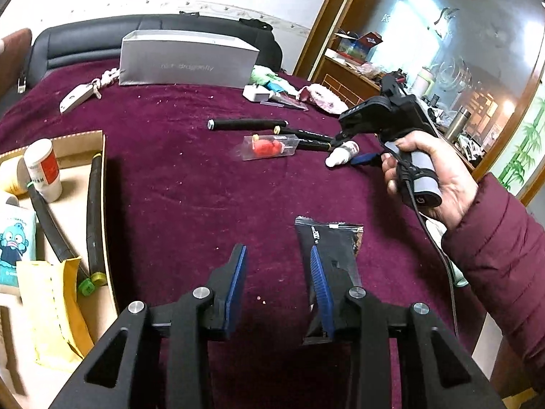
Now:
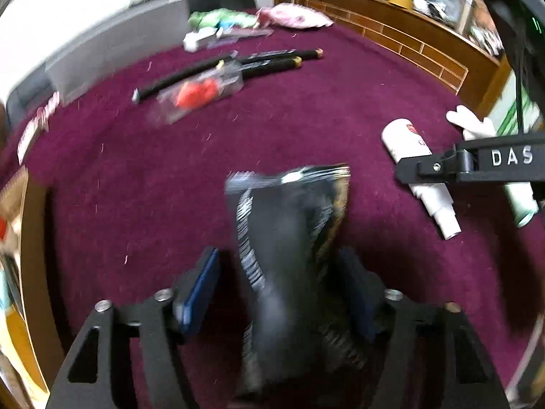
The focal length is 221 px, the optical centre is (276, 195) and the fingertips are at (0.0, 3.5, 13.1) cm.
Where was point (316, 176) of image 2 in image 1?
[347, 228]
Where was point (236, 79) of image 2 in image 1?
[292, 146]
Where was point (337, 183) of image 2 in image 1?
[357, 235]
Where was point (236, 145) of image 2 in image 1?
[293, 197]
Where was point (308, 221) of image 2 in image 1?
[342, 254]
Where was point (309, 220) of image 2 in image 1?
[343, 254]
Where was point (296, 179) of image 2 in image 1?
[336, 227]
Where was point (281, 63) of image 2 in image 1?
[320, 145]
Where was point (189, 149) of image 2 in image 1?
[259, 187]
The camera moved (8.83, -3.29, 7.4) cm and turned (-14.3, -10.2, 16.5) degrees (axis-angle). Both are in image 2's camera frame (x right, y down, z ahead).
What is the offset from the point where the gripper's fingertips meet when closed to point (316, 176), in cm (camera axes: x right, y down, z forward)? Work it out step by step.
Same point in image 1: (347, 228)
Lens distortion: too large to triangulate
Depth ≈ 12.8 cm
Right of the camera = (x - centre x) * depth / focal length = (316 - 276) * 12.8 / 221 = 2.3 cm
Down from the camera = (y - centre y) * depth / focal length = (176 - 195) * 12.8 / 221 = -1.1 cm
Offset = (right, down, depth) - fingertips = (2.3, -1.1, 12.8) - (0.0, 3.5, 13.1) = (2.3, -4.6, -0.3) cm
Would the fingertips close on that exact spot? no
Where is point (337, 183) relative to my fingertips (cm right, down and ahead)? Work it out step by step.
Same point in image 1: (357, 235)
Lens distortion: too large to triangulate
Depth ≈ 12.7 cm
Right of the camera = (x - centre x) * depth / focal length = (337 - 276) * 12.7 / 221 = 3.5 cm
Down from the camera = (y - centre y) * depth / focal length = (183 - 195) * 12.7 / 221 = -0.7 cm
Offset = (right, down, depth) - fingertips = (3.5, -0.7, 12.7) - (0.0, 3.5, 13.1) = (3.5, -4.2, -0.4) cm
Would the fingertips close on that exact spot? no
